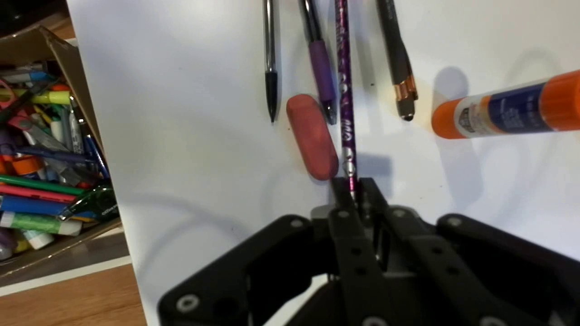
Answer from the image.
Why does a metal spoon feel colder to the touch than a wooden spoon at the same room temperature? Metal conducts heat away from the skin more quickly than wood does.
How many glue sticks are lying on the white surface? One glue stick.
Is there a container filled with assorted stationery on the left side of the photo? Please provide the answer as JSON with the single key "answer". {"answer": "yes"}
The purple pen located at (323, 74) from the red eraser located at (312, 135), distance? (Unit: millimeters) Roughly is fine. 41
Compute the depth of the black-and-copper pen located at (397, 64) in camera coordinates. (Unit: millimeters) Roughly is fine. 230
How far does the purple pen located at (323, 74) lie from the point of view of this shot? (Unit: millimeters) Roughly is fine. 219
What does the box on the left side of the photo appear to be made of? The box appears to be made of cardboard.
